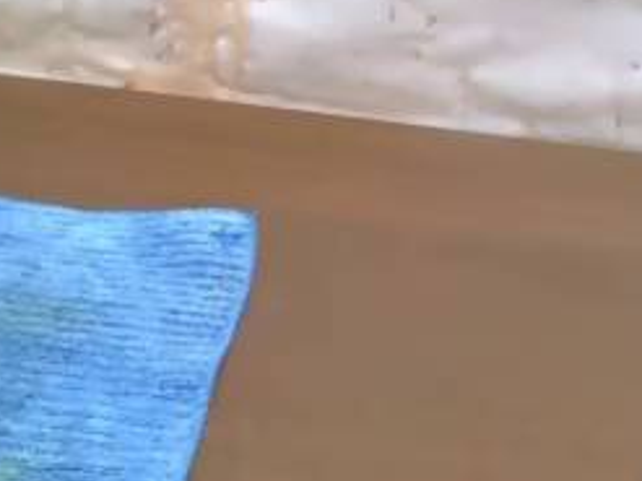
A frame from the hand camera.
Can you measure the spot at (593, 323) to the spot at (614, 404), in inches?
2.4 in.
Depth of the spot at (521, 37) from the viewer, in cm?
58.9 cm.
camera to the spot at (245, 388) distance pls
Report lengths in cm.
36.3 cm.
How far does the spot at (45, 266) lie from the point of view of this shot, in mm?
411 mm.
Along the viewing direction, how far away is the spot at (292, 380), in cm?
37.0 cm.
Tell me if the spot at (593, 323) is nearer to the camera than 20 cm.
No.
